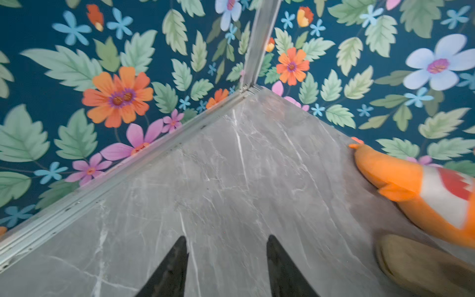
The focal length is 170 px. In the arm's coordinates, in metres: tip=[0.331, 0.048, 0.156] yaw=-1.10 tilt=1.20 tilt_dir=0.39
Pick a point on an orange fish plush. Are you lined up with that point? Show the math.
Orange fish plush: pixel (421, 195)
Going straight down, the gripper lands at: (204, 277)
Offset right in the picture: about 0.324 m
Offset up in the picture: about 0.098 m
Picture right, in the arm's axes = (cos(yaw), sin(yaw)) = (cos(-1.10), sin(-1.10)) = (0.454, -0.891)
Picture up, in the arm's axes = (-sin(yaw), cos(yaw)) = (0.891, 0.454)
Move = offset right * picture right + offset up * picture up = 0.324 * (0.454, -0.891) + 0.098 * (0.891, 0.454) = (0.234, -0.244) m
Goal = tip + move = (0.331, 0.048) + (0.234, -0.244) = (0.565, -0.196) m
Distance to move = sqrt(0.234^2 + (-0.244)^2) = 0.338 m
Lined up (within 0.02 m)? 0.338 >= 0.02, so no
